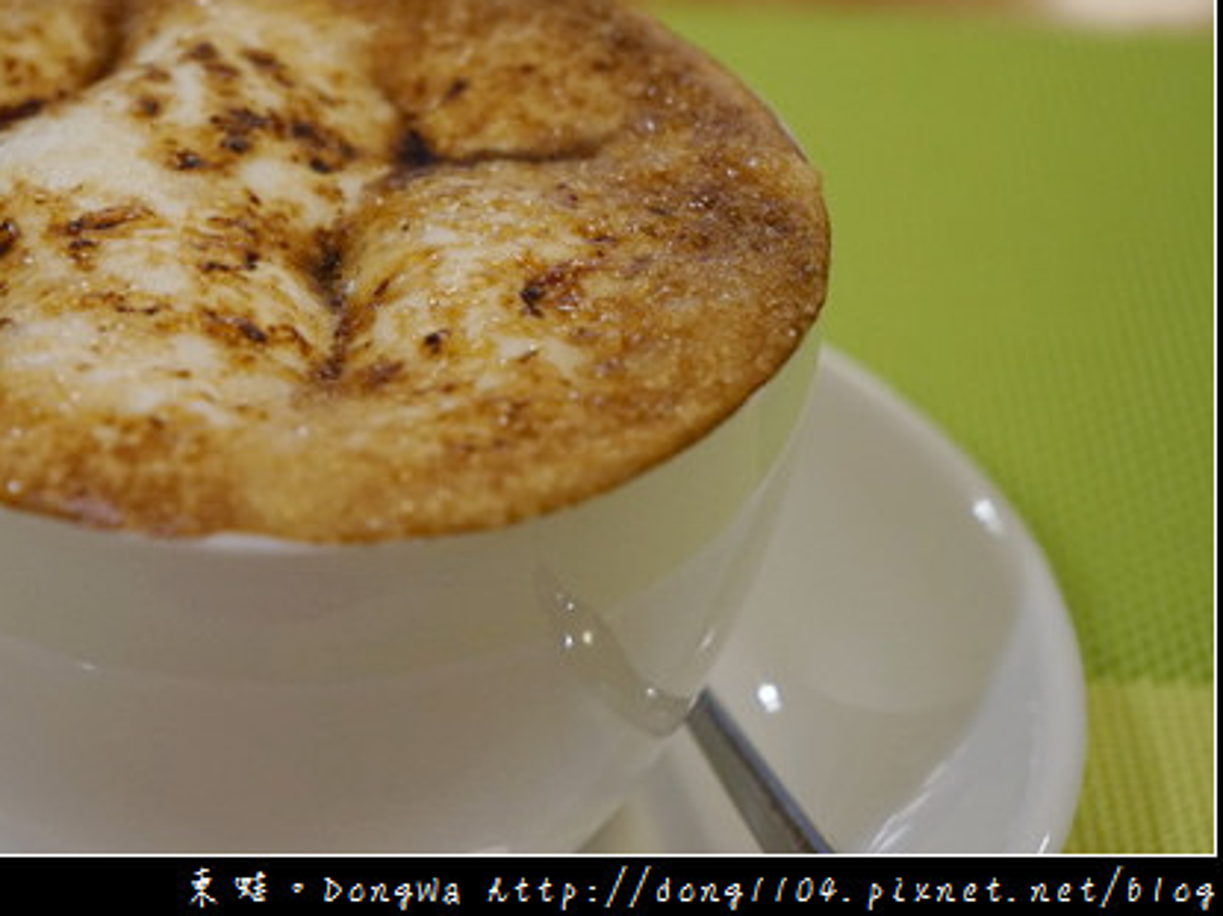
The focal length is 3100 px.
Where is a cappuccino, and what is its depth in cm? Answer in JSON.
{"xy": [287, 240], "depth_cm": 28.5}
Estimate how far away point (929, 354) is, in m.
0.38
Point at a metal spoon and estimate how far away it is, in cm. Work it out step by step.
Position in the image: (752, 781)
Opposite edges: (694, 702), (806, 852)
Apparent span = √((806 − 694)² + (852 − 702)²) = 187 px
Actual span ≈ 1.8 cm
Distance = focal length × actual span ÷ apparent span = 3100 × 1.8 ÷ 187 = 29.8 cm
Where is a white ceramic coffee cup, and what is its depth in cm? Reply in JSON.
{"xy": [137, 625], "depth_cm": 25.5}
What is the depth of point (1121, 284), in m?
0.39
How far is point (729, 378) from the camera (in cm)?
26.3
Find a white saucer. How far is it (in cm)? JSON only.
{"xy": [808, 670], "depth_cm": 31.9}
